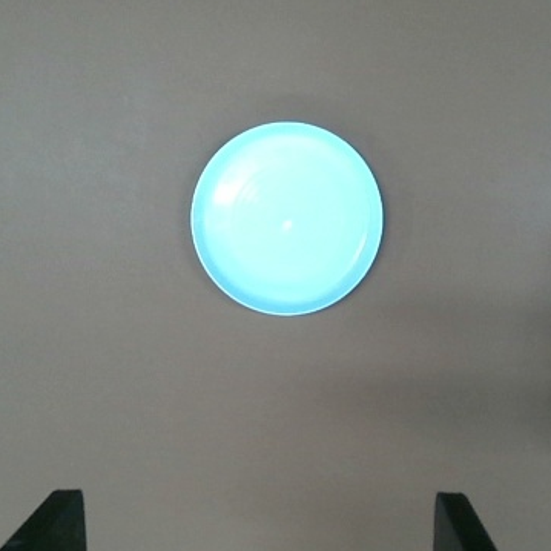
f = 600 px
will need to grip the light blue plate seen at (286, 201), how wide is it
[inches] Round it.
7 inches.
